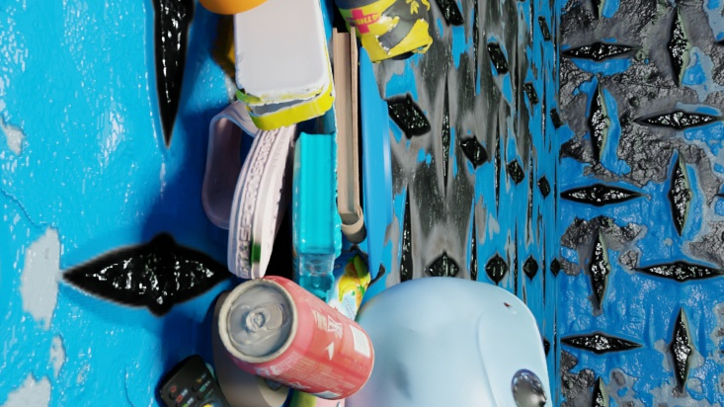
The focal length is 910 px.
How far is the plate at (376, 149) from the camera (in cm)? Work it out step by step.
Edge pixels: (376, 65), (377, 275)
Physical size ≈ 20.4 cm
Size in pixels = √((377 − 376)² + (275 − 65)²) = 210 px
Depth = focal length × physical size / size in pixels = 910 × 20.4 / 210 = 88.4 cm
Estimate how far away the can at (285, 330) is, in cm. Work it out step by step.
Edge pixels: (219, 309), (374, 362)
Physical size ≈ 11.8 cm
Size in pixels = √((374 − 219)² + (362 − 309)²) = 164 px
Depth = focal length × physical size / size in pixels = 910 × 11.8 / 164 = 65.5 cm
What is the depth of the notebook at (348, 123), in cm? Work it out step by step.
Edge pixels: (344, 31), (352, 243)
Physical size ≈ 19.8 cm
Size in pixels = √((352 − 344)² + (243 − 31)²) = 212 px
Depth = focal length × physical size / size in pixels = 910 × 19.8 / 212 = 85.0 cm
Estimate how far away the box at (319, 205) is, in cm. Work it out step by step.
Edge pixels: (316, 119), (323, 300)
Physical size ≈ 14.9 cm
Size in pixels = √((323 − 316)² + (300 − 119)²) = 181 px
Depth = focal length × physical size / size in pixels = 910 × 14.9 / 181 = 74.9 cm
